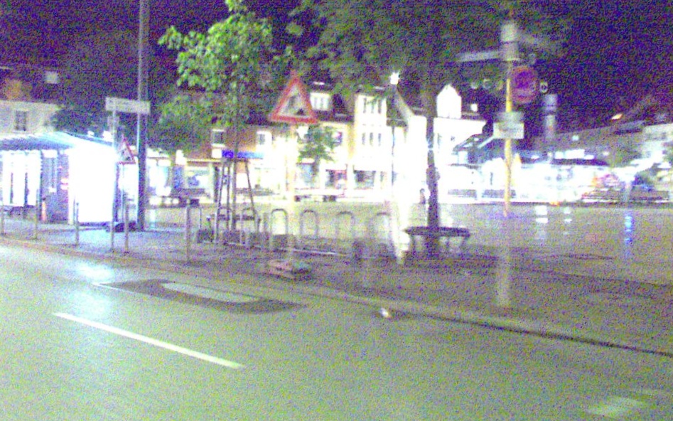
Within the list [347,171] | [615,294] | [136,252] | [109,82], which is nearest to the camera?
[615,294]

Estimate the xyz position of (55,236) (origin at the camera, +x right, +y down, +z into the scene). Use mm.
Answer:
(-6814, 617, 16683)

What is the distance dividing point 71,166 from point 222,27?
6242 mm

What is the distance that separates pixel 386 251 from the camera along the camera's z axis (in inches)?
540

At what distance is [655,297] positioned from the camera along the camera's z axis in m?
9.20

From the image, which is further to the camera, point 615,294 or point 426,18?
point 426,18

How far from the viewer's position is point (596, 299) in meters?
9.09

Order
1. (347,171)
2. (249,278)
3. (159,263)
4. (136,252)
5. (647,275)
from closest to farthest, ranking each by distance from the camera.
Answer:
(249,278) → (647,275) → (159,263) → (136,252) → (347,171)

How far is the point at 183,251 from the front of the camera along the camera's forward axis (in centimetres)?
1372

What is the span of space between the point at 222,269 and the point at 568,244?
8.21 meters

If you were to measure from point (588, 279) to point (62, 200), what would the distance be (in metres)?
17.0

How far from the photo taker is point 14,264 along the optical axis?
12.0m

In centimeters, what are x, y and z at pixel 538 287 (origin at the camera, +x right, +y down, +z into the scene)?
(260, 97, 958)

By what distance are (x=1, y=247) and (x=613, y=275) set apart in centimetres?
1193

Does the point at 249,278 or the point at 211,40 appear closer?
the point at 249,278

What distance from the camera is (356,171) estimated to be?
227 ft

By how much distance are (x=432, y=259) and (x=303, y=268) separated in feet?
9.38

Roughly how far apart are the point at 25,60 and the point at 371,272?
41.5 metres

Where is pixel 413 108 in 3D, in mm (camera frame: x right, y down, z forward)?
(6881, -9043, 64904)

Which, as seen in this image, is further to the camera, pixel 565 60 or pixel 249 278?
pixel 249 278

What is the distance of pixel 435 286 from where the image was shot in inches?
373

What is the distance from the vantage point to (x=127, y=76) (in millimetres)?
35834

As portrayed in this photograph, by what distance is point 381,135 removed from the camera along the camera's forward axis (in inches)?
2449
